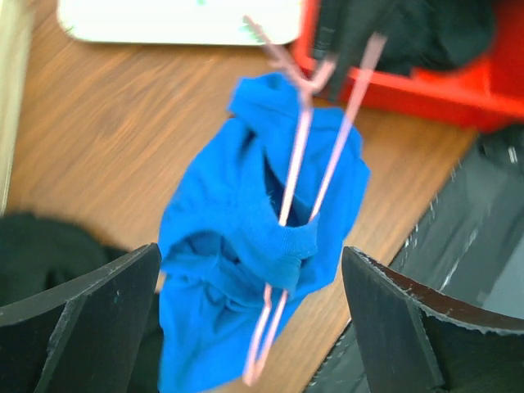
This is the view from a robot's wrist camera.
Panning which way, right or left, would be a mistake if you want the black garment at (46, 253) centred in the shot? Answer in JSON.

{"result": "right"}

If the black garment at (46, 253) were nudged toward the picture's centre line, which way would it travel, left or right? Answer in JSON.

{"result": "right"}

